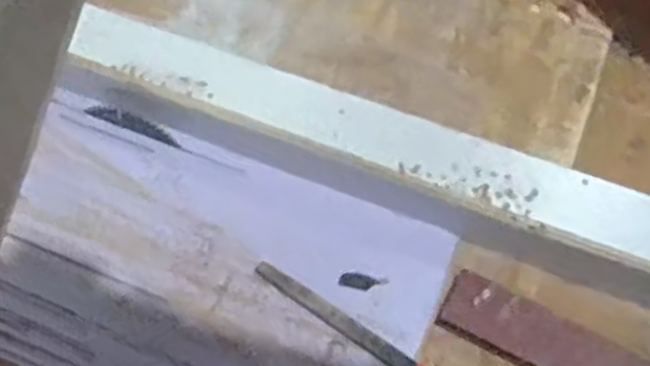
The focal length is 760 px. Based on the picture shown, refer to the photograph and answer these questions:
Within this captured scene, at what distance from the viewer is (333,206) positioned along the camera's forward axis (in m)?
0.904

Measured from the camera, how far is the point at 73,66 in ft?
3.126

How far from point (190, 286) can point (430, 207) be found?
29.1 cm

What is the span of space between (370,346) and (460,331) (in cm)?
10.0

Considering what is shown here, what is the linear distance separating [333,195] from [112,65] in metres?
0.336

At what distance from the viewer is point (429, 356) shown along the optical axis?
31.62 inches

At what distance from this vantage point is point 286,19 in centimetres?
113.3

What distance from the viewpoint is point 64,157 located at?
0.904 metres

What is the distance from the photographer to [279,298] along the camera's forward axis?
82.1cm

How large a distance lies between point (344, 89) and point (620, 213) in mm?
374

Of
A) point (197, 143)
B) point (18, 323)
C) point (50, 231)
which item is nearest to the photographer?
point (18, 323)

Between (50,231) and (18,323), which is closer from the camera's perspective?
(18,323)

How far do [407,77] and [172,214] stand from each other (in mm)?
390

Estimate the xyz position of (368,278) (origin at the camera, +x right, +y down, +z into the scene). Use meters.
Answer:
(0.047, 0.106, 0.849)

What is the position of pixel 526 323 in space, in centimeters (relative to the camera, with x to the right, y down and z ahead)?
(21.2, 14.9, 82.9)

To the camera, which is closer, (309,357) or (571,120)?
(309,357)

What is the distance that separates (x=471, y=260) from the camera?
875mm

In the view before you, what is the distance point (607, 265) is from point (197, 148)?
48.5cm

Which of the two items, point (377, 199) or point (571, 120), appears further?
point (571, 120)

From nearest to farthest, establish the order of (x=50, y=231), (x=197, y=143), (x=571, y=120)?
(x=50, y=231) < (x=197, y=143) < (x=571, y=120)

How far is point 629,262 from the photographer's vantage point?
0.844 meters

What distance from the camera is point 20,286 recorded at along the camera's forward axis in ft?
2.628

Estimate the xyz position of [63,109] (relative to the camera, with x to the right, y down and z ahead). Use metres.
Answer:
(-0.327, -0.092, 0.935)
